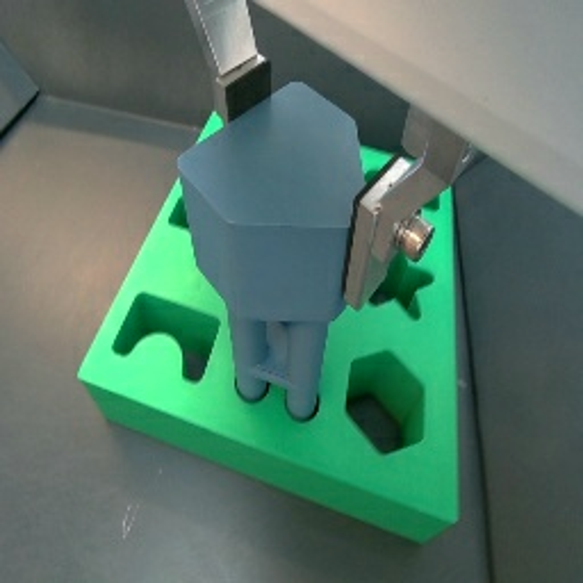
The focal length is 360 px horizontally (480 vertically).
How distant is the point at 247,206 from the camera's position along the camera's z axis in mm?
129

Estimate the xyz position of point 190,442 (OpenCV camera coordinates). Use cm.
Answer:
(-6.2, 7.5, 23.3)

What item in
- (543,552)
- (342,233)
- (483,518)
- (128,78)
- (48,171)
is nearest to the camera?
(342,233)

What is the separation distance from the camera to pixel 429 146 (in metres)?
0.102

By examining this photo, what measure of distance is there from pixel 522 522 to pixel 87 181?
427mm

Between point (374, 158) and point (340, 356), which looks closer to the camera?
point (340, 356)

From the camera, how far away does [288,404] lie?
0.684 feet

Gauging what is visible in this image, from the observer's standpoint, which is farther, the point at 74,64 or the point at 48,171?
the point at 74,64

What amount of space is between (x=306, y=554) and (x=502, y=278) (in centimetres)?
23.1

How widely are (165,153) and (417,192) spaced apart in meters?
0.343

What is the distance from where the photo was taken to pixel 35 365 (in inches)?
10.60

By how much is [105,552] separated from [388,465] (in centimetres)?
17.6

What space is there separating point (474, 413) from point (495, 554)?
7.4 centimetres

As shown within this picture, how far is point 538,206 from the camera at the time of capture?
11.91 inches

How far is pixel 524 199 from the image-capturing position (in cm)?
31.5

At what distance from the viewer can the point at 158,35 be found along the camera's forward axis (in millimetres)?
366

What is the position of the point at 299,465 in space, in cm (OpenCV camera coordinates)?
(0.8, 7.4, 20.1)

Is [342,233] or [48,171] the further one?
[48,171]

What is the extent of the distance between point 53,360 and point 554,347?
1.215 feet

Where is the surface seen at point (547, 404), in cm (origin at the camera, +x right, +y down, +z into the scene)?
(17.8, 5.7, 23.8)

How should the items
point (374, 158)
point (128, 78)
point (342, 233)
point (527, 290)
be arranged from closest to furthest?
point (342, 233) → point (527, 290) → point (374, 158) → point (128, 78)

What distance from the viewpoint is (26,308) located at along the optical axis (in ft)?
0.954

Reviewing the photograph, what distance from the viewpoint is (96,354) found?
0.222 m
